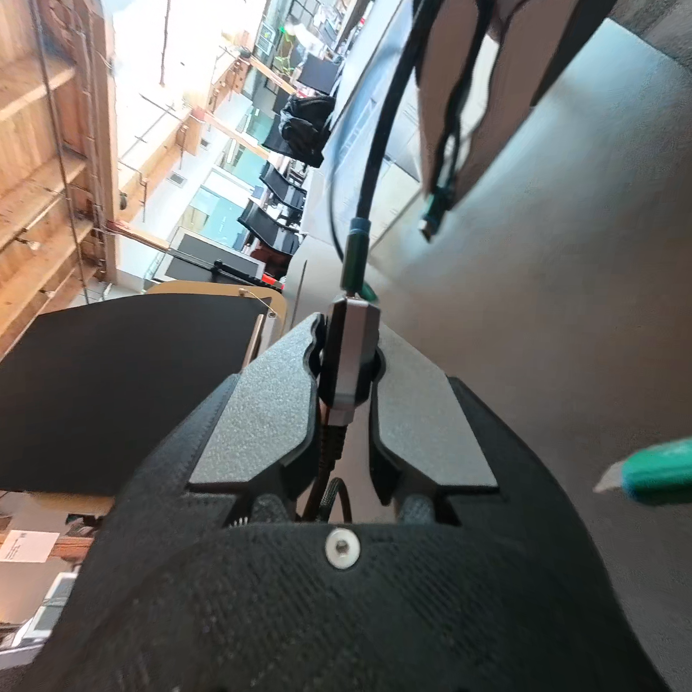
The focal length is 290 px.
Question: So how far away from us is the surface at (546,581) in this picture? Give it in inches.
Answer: Roughly 1.9 inches from the viewpoint.

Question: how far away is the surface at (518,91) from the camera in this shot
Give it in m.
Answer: Estimated at 0.148 meters.

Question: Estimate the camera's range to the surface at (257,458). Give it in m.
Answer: Around 0.069 meters.

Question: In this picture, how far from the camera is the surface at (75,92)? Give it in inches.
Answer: The camera is 141.9 inches from the surface at (75,92).

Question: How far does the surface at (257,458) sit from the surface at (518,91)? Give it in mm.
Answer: Somewhere around 207 millimeters.

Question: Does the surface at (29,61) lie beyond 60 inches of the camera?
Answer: Yes.

